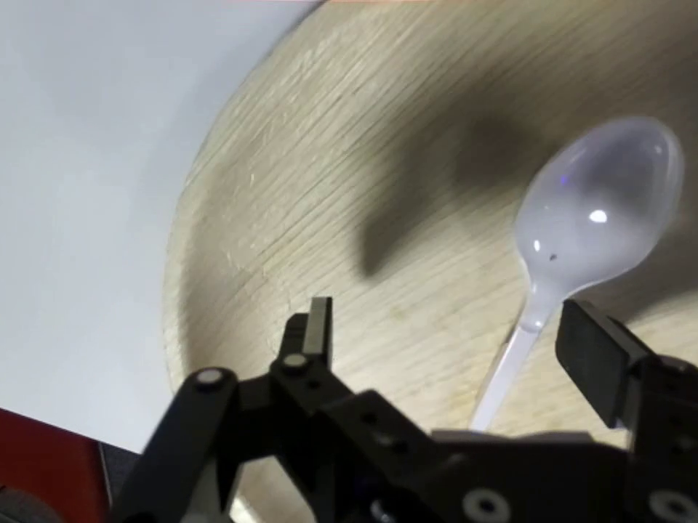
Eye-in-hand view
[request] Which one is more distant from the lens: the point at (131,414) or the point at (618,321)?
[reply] the point at (131,414)
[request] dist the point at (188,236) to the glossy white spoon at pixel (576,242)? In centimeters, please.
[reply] 13.7 cm
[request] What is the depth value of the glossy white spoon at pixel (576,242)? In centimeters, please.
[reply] 14.9 cm
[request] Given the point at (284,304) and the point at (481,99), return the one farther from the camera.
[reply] the point at (284,304)
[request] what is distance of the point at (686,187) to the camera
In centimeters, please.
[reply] 14.2 cm
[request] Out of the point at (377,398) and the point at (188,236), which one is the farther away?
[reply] the point at (188,236)
